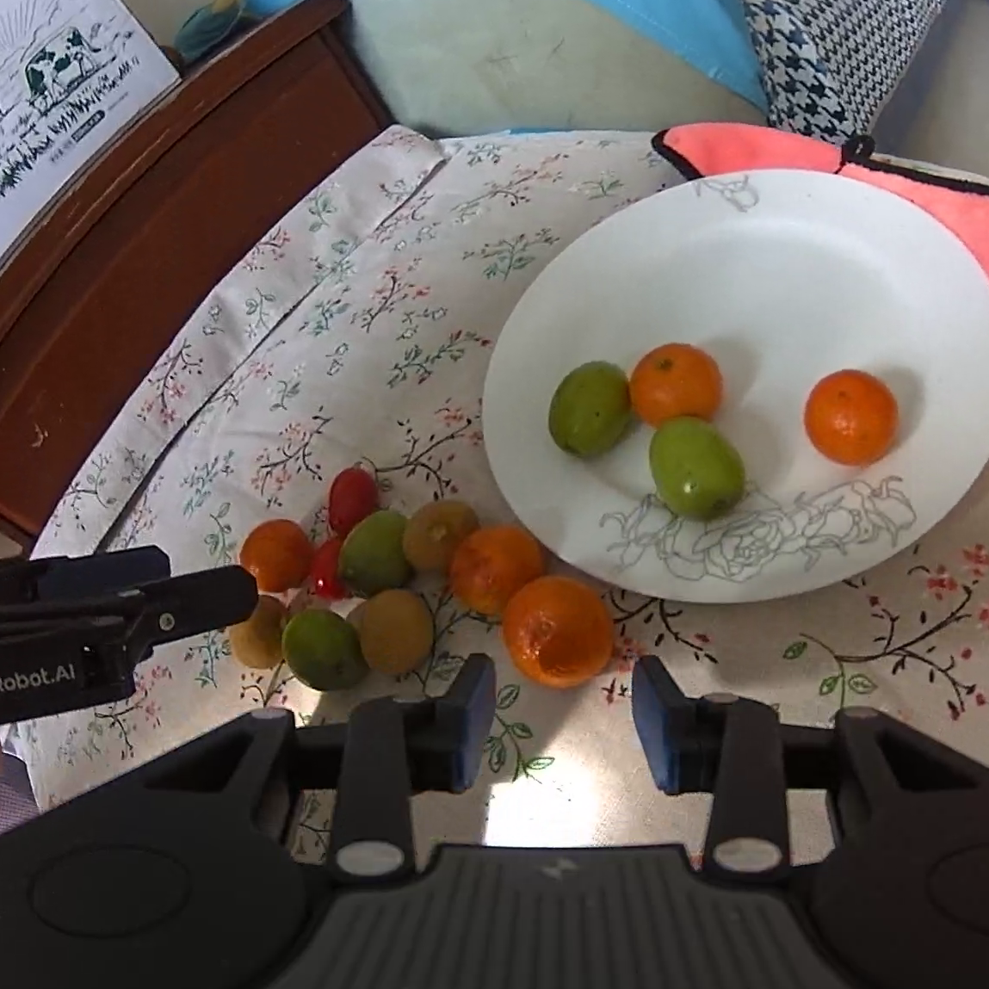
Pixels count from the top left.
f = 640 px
(1) Which half of the photo should I crop off to remove the part of the white plate at <798, 276>, left or right?
A. left B. right
Solution: B.
(2) If the image were rotated a full 360 degrees, which side would the white plate at <798, 276> be on, right or left?
A. left B. right
Solution: B.
(3) Suppose the photo is turned upside down. Does the green fruit at <697, 471> end up nearer the top than the orange at <559, 630>?
A. no B. yes
Solution: A.
(4) Compared with the orange at <559, 630>, is the white plate at <798, 276> the object that calls for a narrower grip from the robot hand?
A. no B. yes
Solution: A.
(5) Suppose the right arm holds the green fruit at <697, 471> and the left arm holds the white plate at <798, 276>, each across its width. Which arm has its fingers closer together, right arm or left arm?
A. right arm B. left arm
Solution: A.
